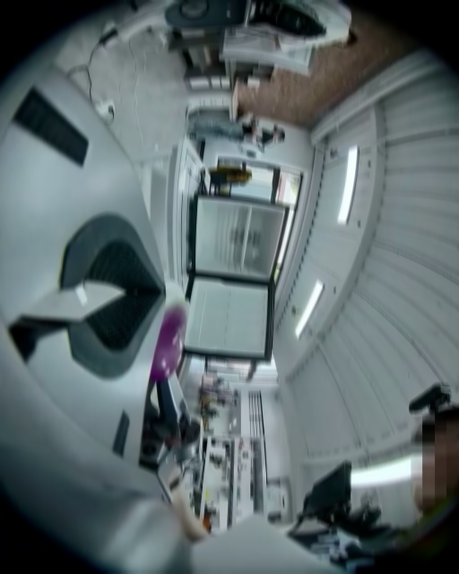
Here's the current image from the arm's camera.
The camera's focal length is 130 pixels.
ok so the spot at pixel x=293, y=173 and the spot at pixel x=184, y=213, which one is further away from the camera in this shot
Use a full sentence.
Of the pair the spot at pixel x=293, y=173 and the spot at pixel x=184, y=213, the one farther out is the spot at pixel x=293, y=173.
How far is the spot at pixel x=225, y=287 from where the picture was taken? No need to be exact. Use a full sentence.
In camera coordinates, the spot at pixel x=225, y=287 has a depth of 0.7 m.
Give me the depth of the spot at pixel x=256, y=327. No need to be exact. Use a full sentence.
In camera coordinates, the spot at pixel x=256, y=327 has a depth of 0.7 m.
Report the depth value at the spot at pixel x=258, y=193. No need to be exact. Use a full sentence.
Along the camera's viewing axis, the spot at pixel x=258, y=193 is 2.8 m out.
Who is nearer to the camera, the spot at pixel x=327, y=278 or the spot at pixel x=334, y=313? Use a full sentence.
Checking the spot at pixel x=327, y=278 against the spot at pixel x=334, y=313, the one with less depth is the spot at pixel x=334, y=313.
